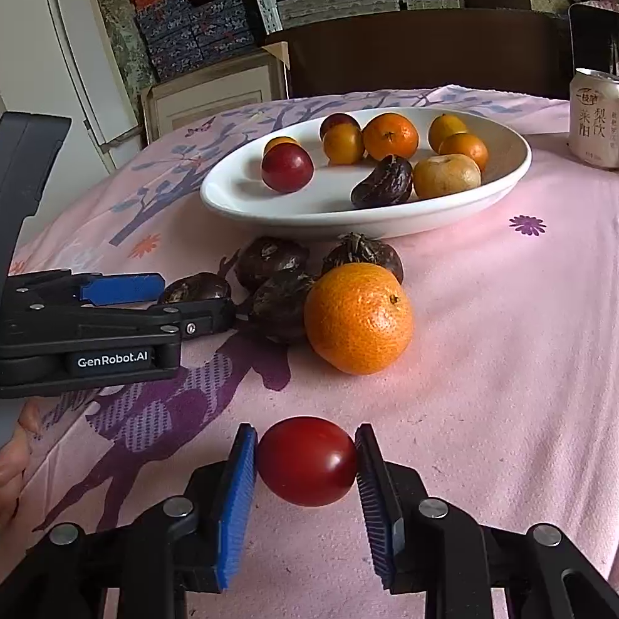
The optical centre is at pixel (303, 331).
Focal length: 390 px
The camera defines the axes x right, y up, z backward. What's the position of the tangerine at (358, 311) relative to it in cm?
(1.9, 1.0, -14.6)
